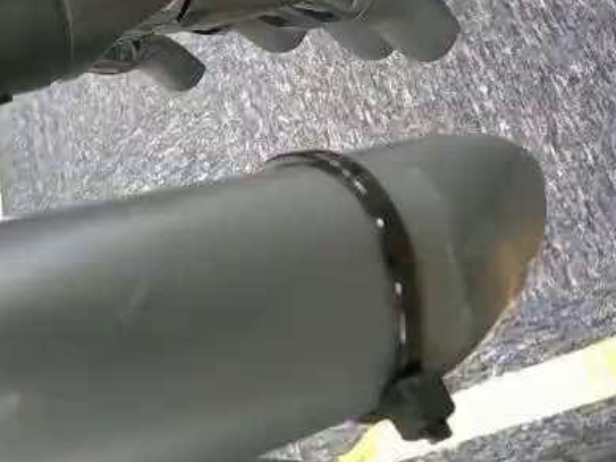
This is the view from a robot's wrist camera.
Prompt: From where this photo was taken, how far away is the spot at pixel [515, 458]? Answer in a sentence.
Response: In this image, the depth of the spot at pixel [515, 458] is roughly 64.0 cm.

Prompt: Which has the larger depth value, the spot at pixel [148, 100] or the spot at pixel [581, 402]? Answer in a sentence.
Response: Out of the spot at pixel [148, 100] and the spot at pixel [581, 402], the one further from the camera is the spot at pixel [148, 100].

Prompt: Figure out the depth difference between the spot at pixel [97, 189] and the closer spot at pixel [567, 86]
Answer in a sentence.
Response: The depth of the spot at pixel [97, 189] exceeds that of the spot at pixel [567, 86] by 47.1 cm.

Prompt: The spot at pixel [479, 5] or the spot at pixel [224, 140]: which one is farther away from the camera? Answer in a sentence.
Response: Between the spot at pixel [479, 5] and the spot at pixel [224, 140], the greater distance from the camera belongs to the spot at pixel [224, 140].

